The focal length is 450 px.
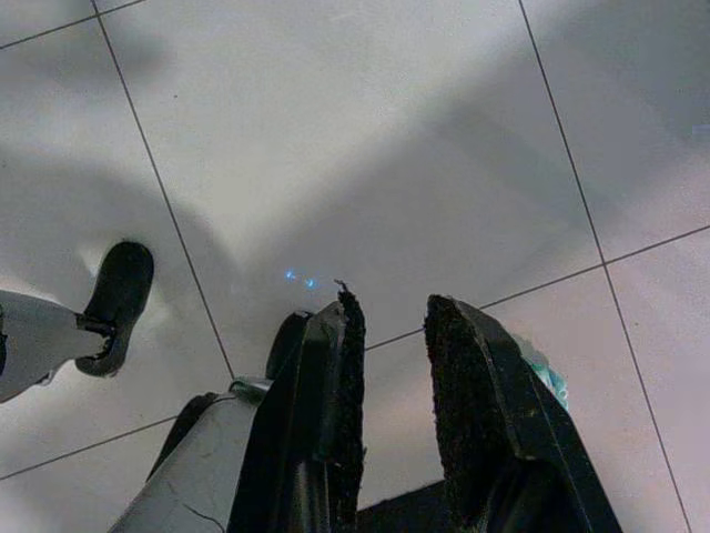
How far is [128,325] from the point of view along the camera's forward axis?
64.3cm

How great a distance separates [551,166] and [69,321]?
681 mm

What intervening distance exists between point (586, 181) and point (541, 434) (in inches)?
28.01

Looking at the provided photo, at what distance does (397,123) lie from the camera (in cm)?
66.1

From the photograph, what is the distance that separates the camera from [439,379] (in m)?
0.099

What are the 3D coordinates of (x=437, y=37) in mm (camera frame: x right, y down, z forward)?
(127, -324, 657)

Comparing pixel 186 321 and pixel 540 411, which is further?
pixel 186 321

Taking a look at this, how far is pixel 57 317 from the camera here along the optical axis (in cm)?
48.9

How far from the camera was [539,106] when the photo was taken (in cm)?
67.4

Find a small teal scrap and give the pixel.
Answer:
[549, 382]

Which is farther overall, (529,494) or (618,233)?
(618,233)

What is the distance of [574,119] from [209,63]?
54.3cm

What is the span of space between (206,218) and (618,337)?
0.660 meters

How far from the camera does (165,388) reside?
2.209 ft

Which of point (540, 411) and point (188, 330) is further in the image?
point (188, 330)

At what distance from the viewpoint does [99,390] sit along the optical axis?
0.671 metres

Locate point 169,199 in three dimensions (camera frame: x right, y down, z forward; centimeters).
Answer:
(-26.6, -8.7, 66.0)

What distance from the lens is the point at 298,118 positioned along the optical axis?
655 millimetres
